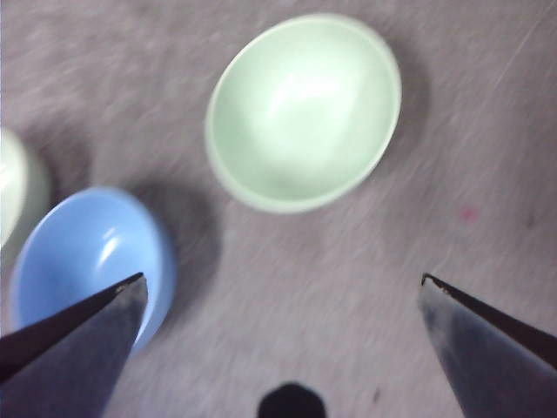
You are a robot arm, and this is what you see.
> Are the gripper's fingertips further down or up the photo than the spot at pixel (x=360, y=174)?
down
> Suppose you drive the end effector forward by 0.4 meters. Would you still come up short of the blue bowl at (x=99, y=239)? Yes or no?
no
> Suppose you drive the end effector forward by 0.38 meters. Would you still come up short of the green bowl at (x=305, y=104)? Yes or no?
no
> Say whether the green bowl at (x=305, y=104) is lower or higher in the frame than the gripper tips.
higher
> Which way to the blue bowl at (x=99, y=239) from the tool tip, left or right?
left
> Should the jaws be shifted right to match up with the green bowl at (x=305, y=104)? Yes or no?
yes
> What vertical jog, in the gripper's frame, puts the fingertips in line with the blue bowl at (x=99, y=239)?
0.080 meters down
